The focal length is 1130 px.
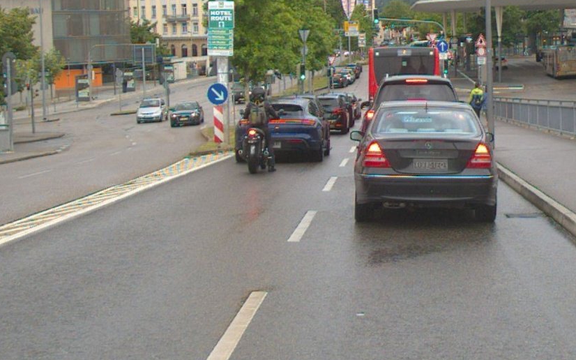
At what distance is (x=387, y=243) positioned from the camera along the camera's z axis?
11.5m

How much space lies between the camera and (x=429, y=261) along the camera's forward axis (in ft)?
33.9

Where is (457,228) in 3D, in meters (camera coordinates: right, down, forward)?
(1.91, 0.53, 12.64)

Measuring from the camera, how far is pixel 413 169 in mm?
12563

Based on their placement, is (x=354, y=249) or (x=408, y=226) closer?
(x=354, y=249)

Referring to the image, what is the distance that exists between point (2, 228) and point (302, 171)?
9.14 meters

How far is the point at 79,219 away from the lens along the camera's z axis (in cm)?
1400

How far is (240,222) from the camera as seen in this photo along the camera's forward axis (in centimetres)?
1361

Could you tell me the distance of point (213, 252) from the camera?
1097cm

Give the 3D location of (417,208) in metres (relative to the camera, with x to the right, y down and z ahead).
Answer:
(1.53, 0.33, 13.33)

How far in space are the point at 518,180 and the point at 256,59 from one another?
25.9 meters

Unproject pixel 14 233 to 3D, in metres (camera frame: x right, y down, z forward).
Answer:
(-2.96, 0.54, 12.78)

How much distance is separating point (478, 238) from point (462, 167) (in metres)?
0.98

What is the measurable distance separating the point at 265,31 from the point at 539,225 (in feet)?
135

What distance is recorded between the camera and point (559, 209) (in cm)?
1344

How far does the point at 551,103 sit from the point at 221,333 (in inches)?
1131

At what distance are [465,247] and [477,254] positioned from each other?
0.42m

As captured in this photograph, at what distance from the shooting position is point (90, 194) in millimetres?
19131

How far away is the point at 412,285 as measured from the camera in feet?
29.7
